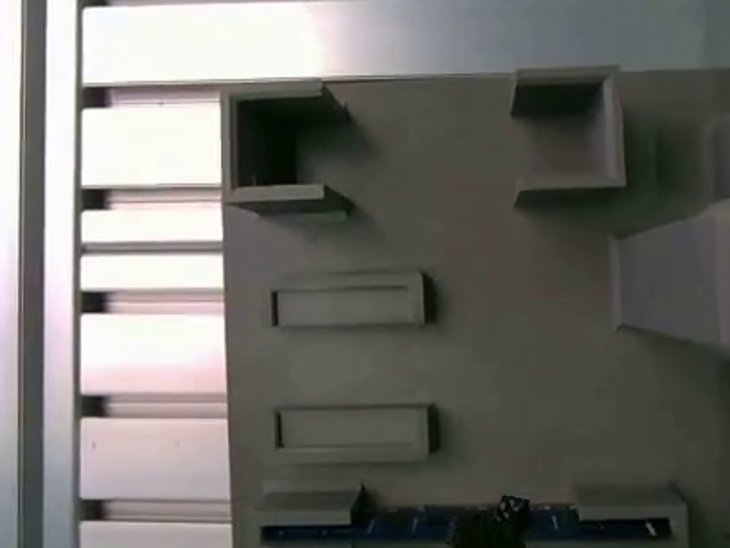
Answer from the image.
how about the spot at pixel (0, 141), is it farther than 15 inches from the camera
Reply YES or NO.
NO
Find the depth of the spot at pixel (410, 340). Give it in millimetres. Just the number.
258
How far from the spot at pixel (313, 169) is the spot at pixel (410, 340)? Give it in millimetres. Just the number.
72
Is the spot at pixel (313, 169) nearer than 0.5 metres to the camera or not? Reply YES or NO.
YES
